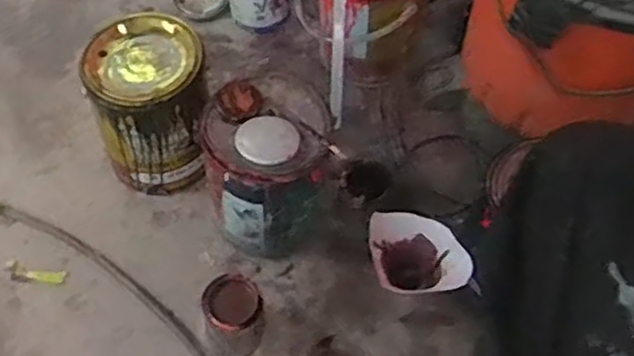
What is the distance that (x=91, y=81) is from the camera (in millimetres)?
914

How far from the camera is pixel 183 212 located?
41.75 inches

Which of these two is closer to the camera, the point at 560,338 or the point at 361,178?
the point at 560,338

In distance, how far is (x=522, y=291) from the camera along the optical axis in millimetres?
625

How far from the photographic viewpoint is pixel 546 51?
0.93m

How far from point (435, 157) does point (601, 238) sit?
55.5 cm

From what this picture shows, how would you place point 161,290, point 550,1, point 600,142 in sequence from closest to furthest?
point 600,142 < point 550,1 < point 161,290

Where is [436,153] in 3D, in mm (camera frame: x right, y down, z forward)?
(181, -37, 1137)

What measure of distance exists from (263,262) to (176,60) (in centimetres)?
31.1

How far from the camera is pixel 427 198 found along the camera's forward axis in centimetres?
111.9

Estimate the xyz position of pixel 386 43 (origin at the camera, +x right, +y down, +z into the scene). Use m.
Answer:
(0.108, -0.211, 1.159)

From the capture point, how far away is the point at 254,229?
0.96 m

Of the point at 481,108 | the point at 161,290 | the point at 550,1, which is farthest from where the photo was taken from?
the point at 481,108

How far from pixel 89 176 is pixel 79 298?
19.3 centimetres

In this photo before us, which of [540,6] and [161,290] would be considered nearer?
[540,6]

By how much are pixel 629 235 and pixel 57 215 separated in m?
0.77

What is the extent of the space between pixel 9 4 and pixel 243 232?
24.49 inches

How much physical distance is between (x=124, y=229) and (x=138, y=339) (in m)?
0.16

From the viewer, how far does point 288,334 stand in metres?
0.98

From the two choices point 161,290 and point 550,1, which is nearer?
point 550,1

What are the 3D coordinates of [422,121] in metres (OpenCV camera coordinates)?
(0.166, -0.089, 1.173)

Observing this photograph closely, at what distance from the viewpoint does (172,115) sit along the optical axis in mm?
946

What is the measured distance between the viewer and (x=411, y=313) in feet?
3.32
